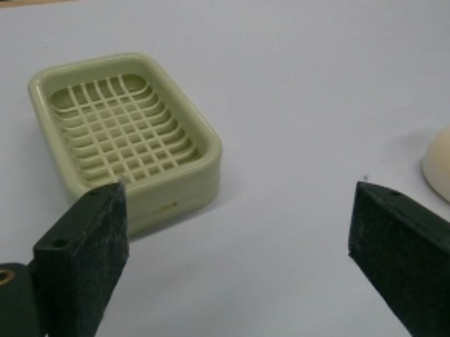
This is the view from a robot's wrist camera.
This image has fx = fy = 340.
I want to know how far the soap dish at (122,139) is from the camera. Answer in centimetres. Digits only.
20.1
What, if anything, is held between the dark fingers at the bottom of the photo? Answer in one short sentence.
Nothing is held between the fingers.
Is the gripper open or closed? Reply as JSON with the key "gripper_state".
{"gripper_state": "open"}
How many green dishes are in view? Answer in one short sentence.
There is one green dish.
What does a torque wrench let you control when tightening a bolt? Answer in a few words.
How much turning force is applied
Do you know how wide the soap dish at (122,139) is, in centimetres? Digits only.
8.2
